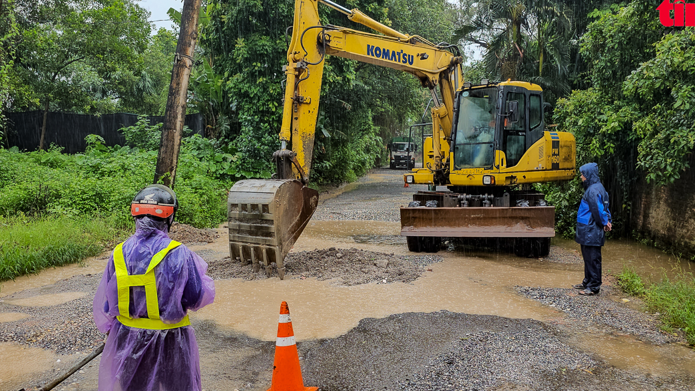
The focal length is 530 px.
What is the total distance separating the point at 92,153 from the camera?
1686 cm

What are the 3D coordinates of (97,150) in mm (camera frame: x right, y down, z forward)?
(-8173, -1463, 17223)

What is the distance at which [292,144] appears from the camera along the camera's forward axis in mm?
8423

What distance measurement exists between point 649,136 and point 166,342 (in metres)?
9.00

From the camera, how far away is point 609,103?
1138cm

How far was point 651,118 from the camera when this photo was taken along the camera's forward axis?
9078 millimetres

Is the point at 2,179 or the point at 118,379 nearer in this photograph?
the point at 118,379

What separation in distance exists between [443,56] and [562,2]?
10079 millimetres

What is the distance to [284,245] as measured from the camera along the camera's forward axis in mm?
7662

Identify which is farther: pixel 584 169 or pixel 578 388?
pixel 584 169

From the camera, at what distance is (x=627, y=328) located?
5754 millimetres

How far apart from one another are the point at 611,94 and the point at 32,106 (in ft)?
61.2

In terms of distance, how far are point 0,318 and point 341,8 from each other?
22.1 feet

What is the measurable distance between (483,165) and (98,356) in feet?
23.6

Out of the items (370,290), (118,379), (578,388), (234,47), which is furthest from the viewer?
(234,47)

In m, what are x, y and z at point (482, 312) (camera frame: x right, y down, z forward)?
(1.58, 1.38, 6.19)

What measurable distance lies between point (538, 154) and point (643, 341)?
16.6 feet

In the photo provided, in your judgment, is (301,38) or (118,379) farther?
(301,38)

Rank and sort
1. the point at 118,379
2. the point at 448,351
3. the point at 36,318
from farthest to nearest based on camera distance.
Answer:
1. the point at 36,318
2. the point at 448,351
3. the point at 118,379

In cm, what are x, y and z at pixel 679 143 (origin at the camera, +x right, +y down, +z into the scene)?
(514, -79, 829)

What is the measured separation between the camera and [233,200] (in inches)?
306

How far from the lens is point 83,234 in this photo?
973 cm

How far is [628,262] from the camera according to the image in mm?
9609
